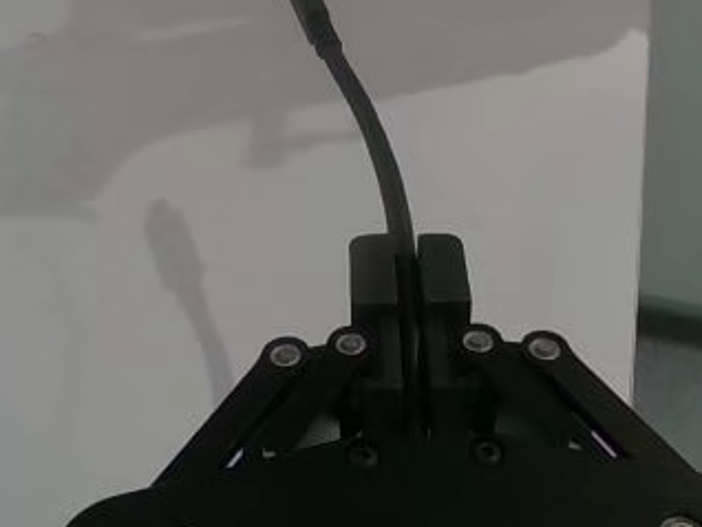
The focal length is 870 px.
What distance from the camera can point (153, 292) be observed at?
0.30 meters

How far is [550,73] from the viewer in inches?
14.15

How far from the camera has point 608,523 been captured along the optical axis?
0.11 m

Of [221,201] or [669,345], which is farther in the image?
[669,345]

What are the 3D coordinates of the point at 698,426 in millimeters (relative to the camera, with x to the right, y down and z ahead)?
(435, 202, 1097)

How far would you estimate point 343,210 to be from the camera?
1.040 ft

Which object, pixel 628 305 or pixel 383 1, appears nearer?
pixel 628 305

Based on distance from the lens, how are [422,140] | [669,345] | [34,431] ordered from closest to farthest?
1. [34,431]
2. [422,140]
3. [669,345]

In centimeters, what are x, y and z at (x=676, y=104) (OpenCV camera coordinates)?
(34.7, -16.9, 90.4)

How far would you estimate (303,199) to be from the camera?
1.057 feet

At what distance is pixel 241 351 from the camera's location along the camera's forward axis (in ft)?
0.93

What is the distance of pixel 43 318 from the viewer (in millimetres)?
298

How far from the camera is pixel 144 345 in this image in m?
0.29

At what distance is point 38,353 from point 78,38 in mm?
170

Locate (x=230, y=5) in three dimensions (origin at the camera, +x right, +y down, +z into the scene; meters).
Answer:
(-0.057, -0.122, 0.402)

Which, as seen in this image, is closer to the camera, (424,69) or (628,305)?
(628,305)

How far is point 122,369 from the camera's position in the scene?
28.4cm

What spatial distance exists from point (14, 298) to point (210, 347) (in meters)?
0.07

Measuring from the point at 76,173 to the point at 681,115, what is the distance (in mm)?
748

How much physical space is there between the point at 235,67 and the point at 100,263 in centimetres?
11.1

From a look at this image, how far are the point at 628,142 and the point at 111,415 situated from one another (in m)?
0.21

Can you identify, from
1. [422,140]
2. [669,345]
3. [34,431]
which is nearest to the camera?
[34,431]

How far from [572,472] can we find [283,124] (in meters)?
0.25
